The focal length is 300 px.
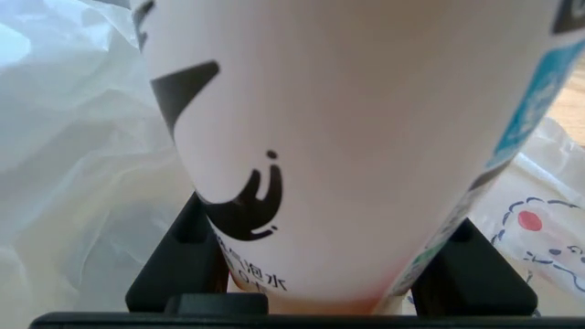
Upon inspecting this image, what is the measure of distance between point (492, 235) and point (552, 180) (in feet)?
0.128

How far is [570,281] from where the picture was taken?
132mm

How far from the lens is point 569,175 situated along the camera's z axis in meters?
0.138

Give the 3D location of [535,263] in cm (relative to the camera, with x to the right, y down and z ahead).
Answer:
(11.8, 4.8, 14.3)

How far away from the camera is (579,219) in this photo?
0.442 feet

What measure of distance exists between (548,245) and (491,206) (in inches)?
1.14

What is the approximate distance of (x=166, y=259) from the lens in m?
0.074

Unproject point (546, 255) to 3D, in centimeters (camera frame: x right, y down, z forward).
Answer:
(12.2, 4.3, 14.1)

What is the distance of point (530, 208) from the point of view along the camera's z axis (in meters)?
0.148

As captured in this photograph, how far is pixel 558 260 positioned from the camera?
5.40 inches

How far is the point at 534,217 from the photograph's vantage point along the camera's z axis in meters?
0.147

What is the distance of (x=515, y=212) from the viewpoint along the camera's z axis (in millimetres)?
152

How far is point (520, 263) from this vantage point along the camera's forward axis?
0.484 ft

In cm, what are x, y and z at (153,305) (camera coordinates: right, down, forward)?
(-3.0, 3.0, 6.4)

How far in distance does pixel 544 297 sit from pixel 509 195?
0.049 m
